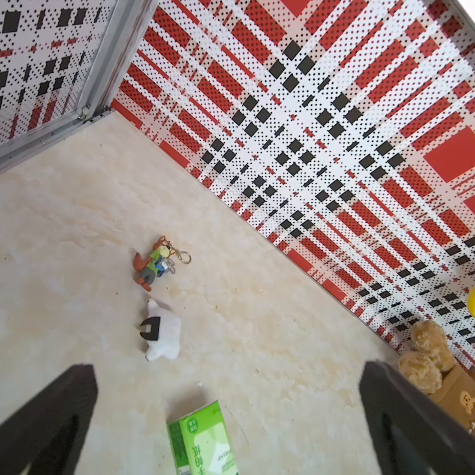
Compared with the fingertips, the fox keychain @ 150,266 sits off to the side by 9.8 cm left.
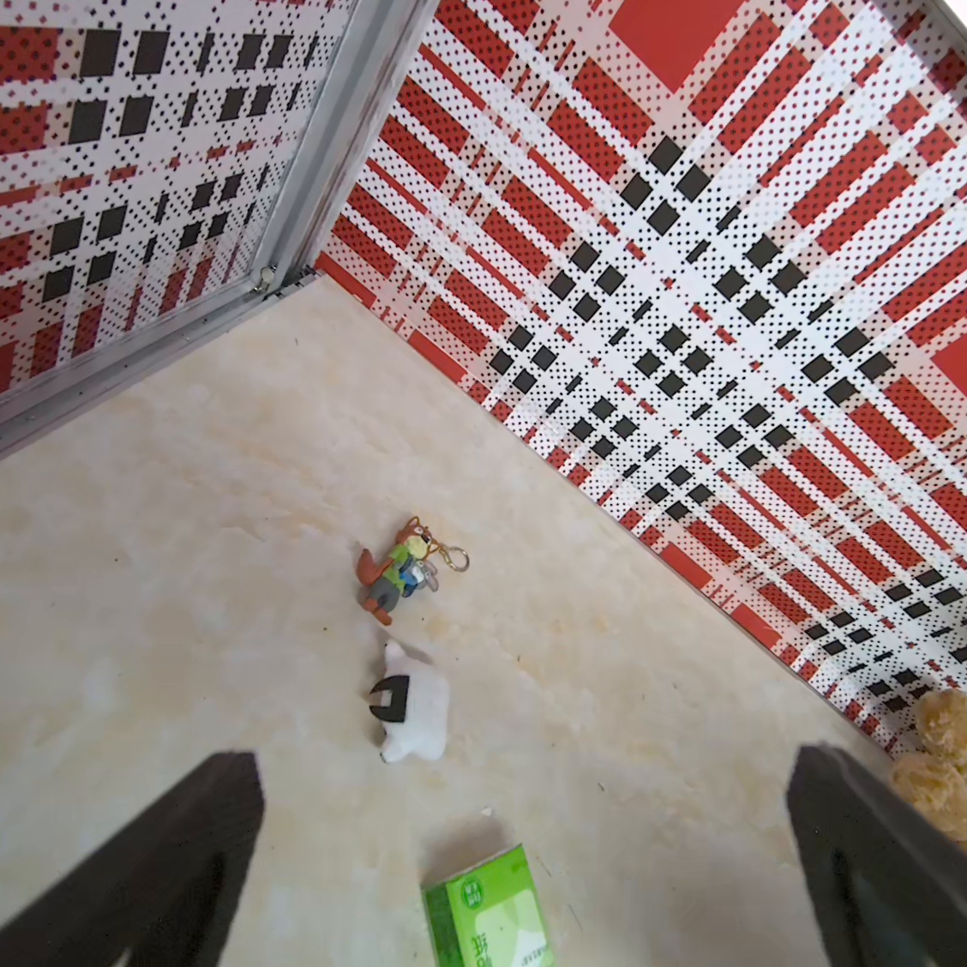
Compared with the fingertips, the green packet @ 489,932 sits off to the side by 1.5 cm left.
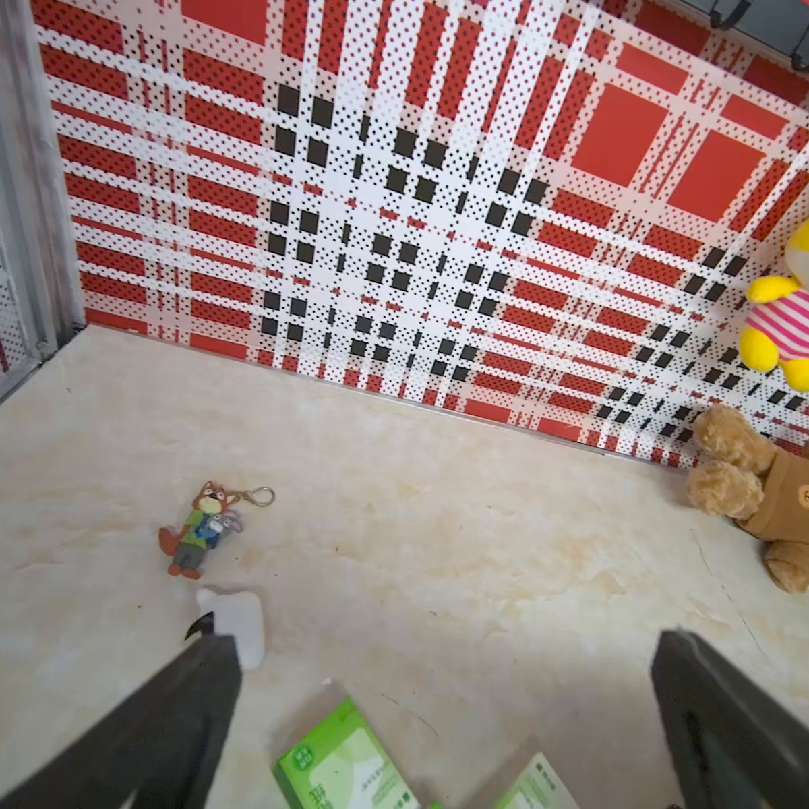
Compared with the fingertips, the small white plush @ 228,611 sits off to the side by 14.9 cm left.
